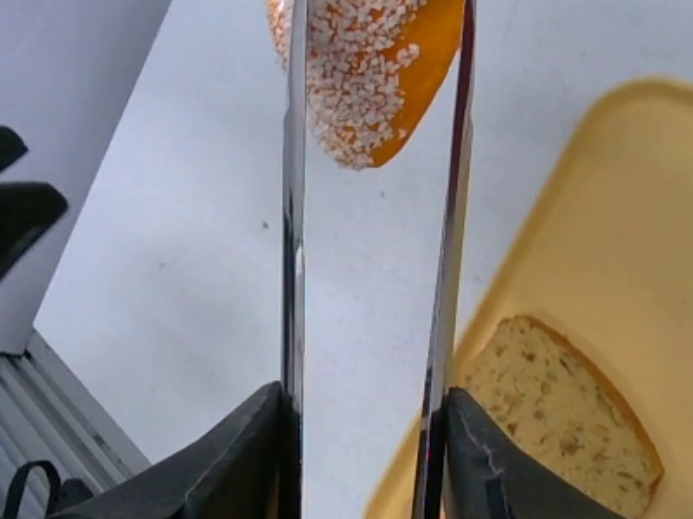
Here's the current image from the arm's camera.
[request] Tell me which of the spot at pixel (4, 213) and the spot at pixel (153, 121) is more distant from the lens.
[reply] The spot at pixel (153, 121) is the more distant one.
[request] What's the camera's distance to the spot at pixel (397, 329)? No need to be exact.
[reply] The spot at pixel (397, 329) sits about 41cm away.
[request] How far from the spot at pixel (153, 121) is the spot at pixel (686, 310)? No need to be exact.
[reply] About 49cm, straight-line.
